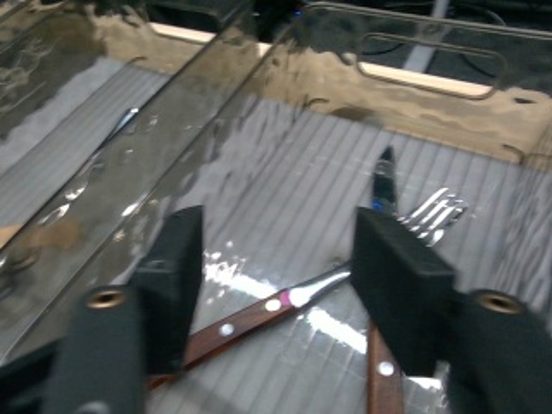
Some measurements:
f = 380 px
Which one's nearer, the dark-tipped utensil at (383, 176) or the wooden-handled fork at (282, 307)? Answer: the wooden-handled fork
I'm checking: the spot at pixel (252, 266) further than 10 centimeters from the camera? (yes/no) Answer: yes
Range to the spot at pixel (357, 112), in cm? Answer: 28 centimeters
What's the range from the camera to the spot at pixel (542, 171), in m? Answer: 0.20 meters
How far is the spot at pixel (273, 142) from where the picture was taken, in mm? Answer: 266 millimeters
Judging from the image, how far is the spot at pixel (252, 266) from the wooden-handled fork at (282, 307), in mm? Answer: 32 millimeters
